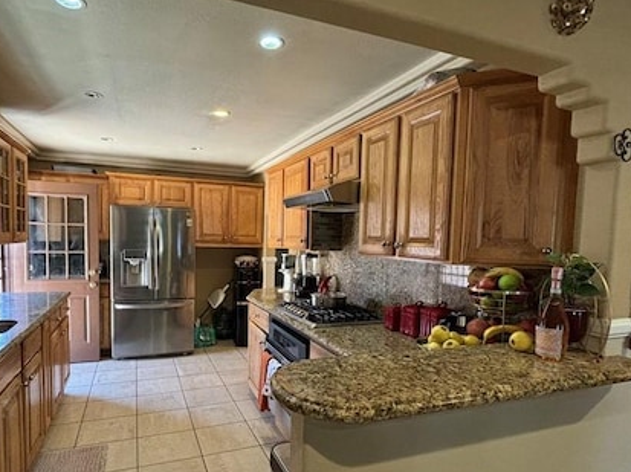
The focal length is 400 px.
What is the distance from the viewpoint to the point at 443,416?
115 centimetres

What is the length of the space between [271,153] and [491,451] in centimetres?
384

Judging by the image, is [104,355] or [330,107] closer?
[330,107]

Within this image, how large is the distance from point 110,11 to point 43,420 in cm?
254

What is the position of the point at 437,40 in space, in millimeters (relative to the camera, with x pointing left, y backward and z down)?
(-351, -1241, -563)

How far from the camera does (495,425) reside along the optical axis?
1.23m

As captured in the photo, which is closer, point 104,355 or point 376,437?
point 376,437

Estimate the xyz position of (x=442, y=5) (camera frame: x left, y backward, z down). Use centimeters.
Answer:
(-34, -116, -62)

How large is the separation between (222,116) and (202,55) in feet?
3.47

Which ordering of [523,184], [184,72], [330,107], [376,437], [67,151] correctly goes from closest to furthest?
[376,437]
[523,184]
[184,72]
[330,107]
[67,151]

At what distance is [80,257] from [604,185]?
4.68 meters

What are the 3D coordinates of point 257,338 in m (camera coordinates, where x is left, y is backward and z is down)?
(0.52, -3.43, 0.91)

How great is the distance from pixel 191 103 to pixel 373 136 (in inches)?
51.8

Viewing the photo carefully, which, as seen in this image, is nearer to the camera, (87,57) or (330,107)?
(87,57)

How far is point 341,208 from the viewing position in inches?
119

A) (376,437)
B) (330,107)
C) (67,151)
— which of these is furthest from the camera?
(67,151)

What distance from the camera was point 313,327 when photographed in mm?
2463

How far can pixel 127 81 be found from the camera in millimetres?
2485

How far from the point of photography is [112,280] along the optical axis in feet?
14.6

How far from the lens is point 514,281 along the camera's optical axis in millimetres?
1736

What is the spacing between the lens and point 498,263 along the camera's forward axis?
6.13ft

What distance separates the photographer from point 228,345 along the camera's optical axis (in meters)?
5.25

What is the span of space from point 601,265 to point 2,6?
2572 millimetres
